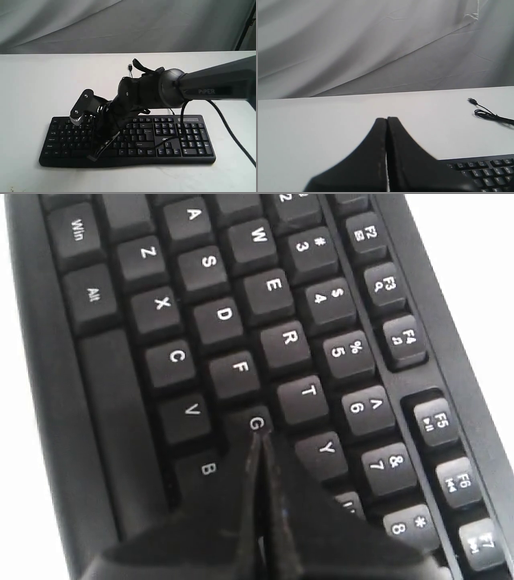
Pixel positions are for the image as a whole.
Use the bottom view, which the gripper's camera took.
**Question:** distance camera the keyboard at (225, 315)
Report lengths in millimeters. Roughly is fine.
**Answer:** 133 mm, roughly.

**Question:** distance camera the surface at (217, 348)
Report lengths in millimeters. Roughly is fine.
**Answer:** 132 mm, roughly.

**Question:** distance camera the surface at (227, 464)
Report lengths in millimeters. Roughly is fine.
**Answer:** 93 mm, roughly.

